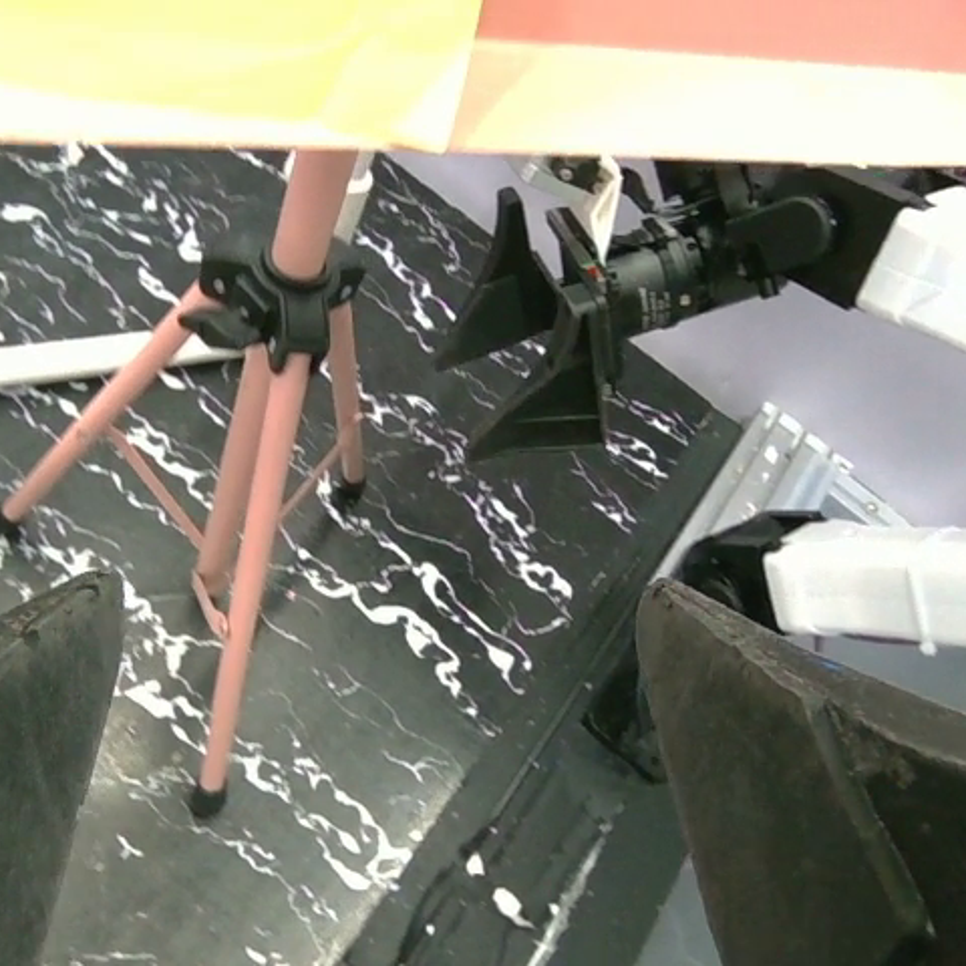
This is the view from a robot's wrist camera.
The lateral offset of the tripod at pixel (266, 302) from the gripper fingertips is 42 mm left.
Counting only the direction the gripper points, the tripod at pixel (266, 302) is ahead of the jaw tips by 166 mm.
